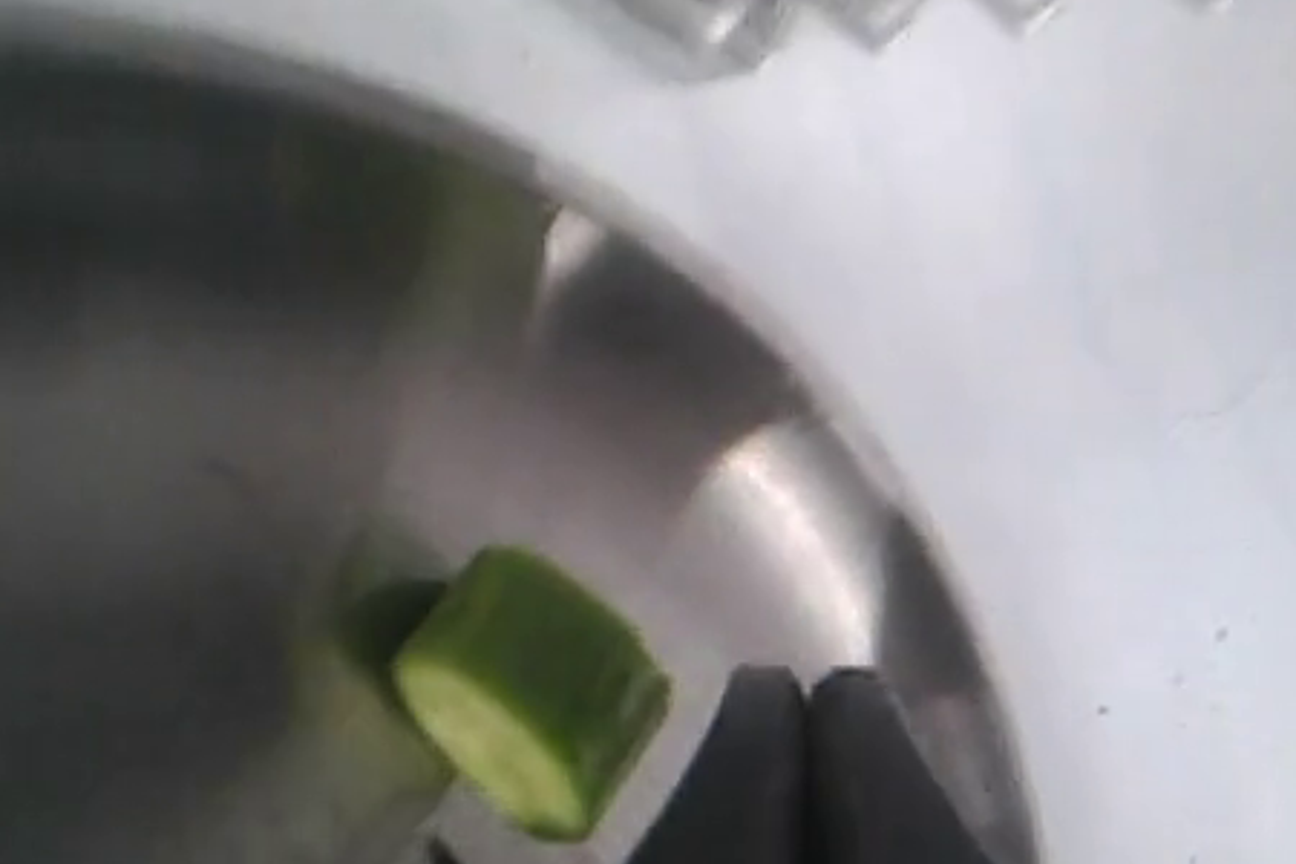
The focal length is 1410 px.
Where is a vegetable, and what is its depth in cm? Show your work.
Position in the image: (522, 675)
Edges: (433, 611), (629, 768)
Size in the image = sqrt((629 - 433)^2 + (768 - 611)^2) = 251 px
Actual size ≈ 2.5 cm
Depth = focal length * actual size / size in the image = 1410 * 2.5 / 251 = 14.0 cm
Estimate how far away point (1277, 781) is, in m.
0.285
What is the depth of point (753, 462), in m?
0.178
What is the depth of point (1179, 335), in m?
0.256
